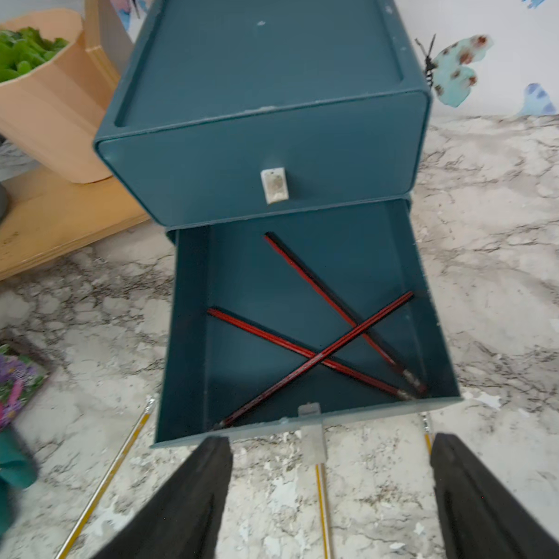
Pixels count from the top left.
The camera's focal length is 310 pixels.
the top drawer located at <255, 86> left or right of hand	left
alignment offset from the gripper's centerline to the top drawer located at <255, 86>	left: 4.0 cm, then up: 9.9 cm
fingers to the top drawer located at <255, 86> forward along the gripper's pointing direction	14.6 cm
